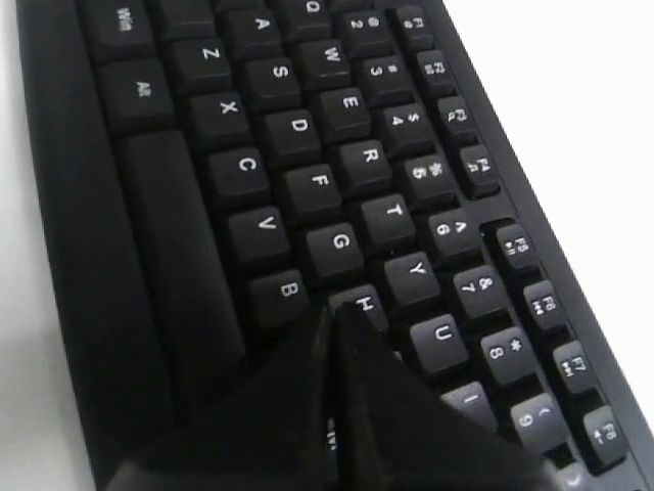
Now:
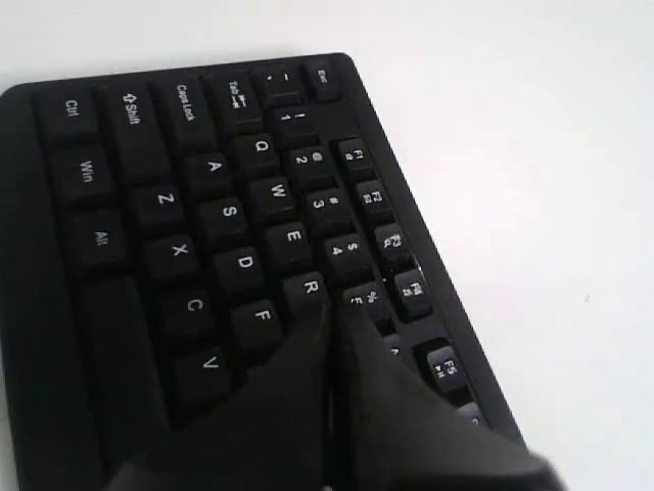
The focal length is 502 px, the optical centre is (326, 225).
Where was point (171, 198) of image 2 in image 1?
[216, 54]
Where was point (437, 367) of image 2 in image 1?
[508, 244]
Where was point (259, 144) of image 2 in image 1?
[309, 5]
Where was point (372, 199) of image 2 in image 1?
[433, 70]
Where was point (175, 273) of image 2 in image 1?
[224, 130]
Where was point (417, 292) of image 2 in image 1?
[484, 168]
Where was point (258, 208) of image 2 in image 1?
[309, 72]
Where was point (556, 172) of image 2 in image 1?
[620, 68]
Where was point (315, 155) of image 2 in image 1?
[371, 20]
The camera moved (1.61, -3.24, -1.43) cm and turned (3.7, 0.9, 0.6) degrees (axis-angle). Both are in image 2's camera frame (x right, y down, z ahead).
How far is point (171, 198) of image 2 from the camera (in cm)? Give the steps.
In image 1: (216, 54)
Lens distortion: small
Without the rotation = (216, 54) rotated by (-3.7, -0.9, -0.6) degrees = (208, 90)
Parallax in y = 90 - 198 = -108 px
Pixels from centre = 90 - 225 = -135 px
Depth = (focal length × move down - pixels from centre × move ahead) / parallax = (502 × (-3.24) - (-135) × (-1.43)) / (-108) = (-1626.48 - 193.05) / (-108) = -1819.53 / (-108) = 16.8 cm
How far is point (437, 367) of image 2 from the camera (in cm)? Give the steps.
In image 1: (508, 244)
Lens distortion: small
Without the rotation = (508, 244) rotated by (-3.7, -0.9, -0.6) degrees = (500, 275)
Parallax in y = 275 - 367 = -92 px
Pixels from centre = 275 - 225 = 50 px
Depth = (focal length × move down - pixels from centre × move ahead) / parallax = (502 × (-3.24) - 50 × (-1.43)) / (-92) = (-1626.48 - (-71.5)) / (-92) = -1554.98 / (-92) = 16.9 cm
